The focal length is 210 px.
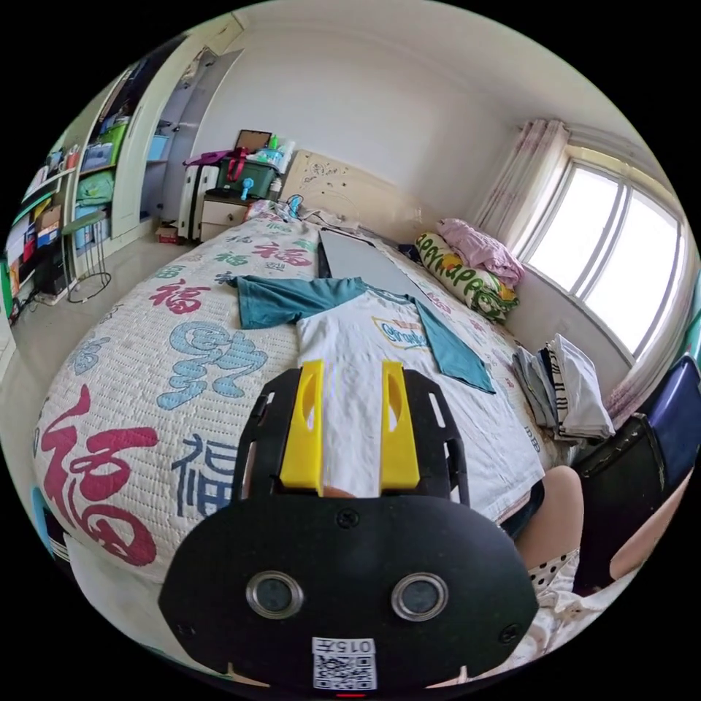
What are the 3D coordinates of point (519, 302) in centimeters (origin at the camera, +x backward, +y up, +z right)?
(-202.5, 71.2, 207.1)

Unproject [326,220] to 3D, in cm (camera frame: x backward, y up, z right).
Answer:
(-224.2, 176.0, -34.5)

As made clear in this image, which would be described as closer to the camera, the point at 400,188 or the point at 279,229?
the point at 279,229

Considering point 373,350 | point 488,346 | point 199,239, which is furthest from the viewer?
point 199,239

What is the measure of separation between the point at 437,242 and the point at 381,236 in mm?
950

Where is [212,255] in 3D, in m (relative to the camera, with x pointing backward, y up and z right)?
(-0.727, 0.470, -0.637)

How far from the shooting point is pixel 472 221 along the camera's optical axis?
2.607 metres

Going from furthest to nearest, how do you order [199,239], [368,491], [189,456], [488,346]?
[199,239]
[488,346]
[368,491]
[189,456]

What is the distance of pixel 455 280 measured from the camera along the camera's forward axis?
6.638 ft

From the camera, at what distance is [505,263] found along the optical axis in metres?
1.796

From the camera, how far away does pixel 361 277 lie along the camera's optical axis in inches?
41.48

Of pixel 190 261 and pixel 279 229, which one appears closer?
pixel 190 261

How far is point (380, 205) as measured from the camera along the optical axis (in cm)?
263.8

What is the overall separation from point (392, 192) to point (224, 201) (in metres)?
2.391

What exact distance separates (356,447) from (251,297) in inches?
20.49

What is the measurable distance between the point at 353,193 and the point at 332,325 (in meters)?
3.011

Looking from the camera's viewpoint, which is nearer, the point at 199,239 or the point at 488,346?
the point at 488,346

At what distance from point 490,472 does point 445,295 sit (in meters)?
1.742

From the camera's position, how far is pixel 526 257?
2137 millimetres

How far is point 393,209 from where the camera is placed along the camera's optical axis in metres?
2.703

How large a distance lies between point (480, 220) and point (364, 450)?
3.731m

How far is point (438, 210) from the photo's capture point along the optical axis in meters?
2.751

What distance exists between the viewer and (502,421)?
60.8 centimetres
